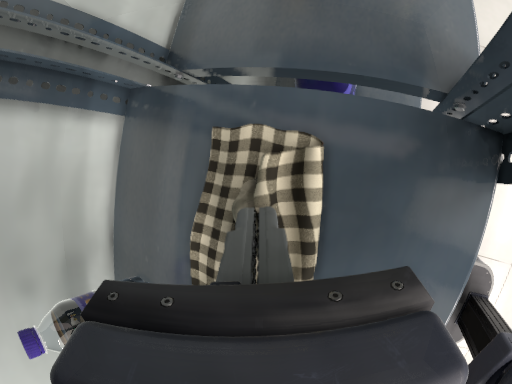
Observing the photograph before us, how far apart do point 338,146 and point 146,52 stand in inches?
10.73

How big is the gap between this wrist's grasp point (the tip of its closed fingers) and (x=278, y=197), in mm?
27

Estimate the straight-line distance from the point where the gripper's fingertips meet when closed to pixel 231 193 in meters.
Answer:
0.05

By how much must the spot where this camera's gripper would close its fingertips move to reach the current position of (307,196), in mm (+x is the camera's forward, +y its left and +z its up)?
(2, -34, 16)

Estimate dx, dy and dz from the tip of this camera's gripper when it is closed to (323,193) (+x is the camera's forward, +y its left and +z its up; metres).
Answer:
(0.010, -0.047, 0.018)

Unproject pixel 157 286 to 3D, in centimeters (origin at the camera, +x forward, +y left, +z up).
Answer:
(7.4, 3.3, -3.1)

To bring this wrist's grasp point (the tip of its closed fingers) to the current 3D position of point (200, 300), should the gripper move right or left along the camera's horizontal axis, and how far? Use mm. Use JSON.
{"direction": "left", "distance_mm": 18}

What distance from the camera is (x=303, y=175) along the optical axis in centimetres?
16.7

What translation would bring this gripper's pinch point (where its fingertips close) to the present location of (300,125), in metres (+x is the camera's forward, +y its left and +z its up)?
(0.014, -0.032, 0.068)

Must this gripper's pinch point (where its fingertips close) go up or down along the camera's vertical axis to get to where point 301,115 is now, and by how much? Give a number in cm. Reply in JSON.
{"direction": "up", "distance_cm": 7.6}

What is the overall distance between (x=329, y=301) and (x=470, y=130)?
0.517 ft

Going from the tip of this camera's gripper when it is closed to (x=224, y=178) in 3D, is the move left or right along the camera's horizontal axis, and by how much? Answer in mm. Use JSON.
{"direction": "left", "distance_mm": 27}

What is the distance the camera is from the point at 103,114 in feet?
0.86

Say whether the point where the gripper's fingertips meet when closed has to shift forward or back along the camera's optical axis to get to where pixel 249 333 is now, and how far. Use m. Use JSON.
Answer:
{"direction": "back", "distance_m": 0.106}

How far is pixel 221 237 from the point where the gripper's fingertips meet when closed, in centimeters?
6.0

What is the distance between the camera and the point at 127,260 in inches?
11.14

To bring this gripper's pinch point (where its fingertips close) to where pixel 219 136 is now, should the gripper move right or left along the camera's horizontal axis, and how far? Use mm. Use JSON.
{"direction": "left", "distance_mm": 32}

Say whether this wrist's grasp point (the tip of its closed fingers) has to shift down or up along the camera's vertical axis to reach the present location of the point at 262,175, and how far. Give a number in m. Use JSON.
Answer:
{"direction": "up", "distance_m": 0.030}

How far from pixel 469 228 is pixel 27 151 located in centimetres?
40.4

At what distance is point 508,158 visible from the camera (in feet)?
0.34
